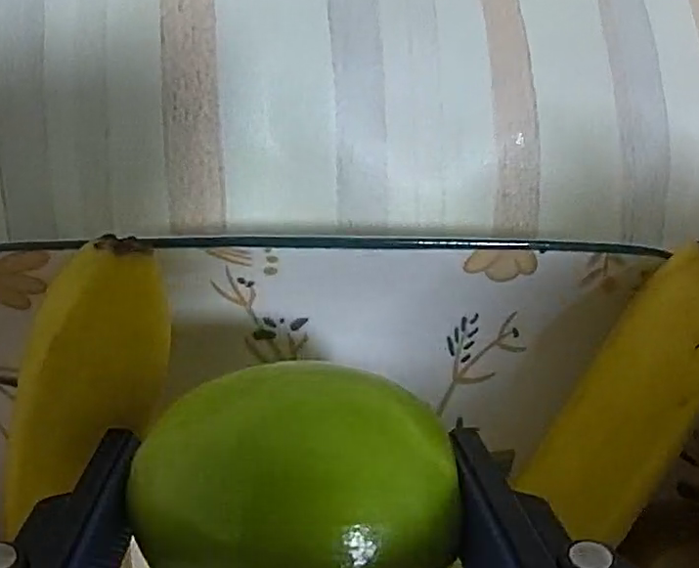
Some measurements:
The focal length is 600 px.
Question: How much farther into the scene does the surface at (422, 293) lie than the surface at (314, 545)?
Answer: 0.060 metres

Question: If I'm looking through this camera, how far away is the surface at (548, 528)?
Answer: 0.084 metres

Question: Is the surface at (378, 52) more distant from the camera than 0.085 metres?
Answer: Yes

Question: how far away is the surface at (258, 195) from the camera in this shot
Answer: 0.139 metres

Question: Please tell me the depth of the surface at (223, 7) as seen from the camera.
Answer: 0.131 metres

Question: Can you tell how far the surface at (225, 393) is from the camera?
Answer: 0.095 metres

Question: For the log: distance between the surface at (422, 293) and the surface at (548, 528)?
Answer: 0.071 metres

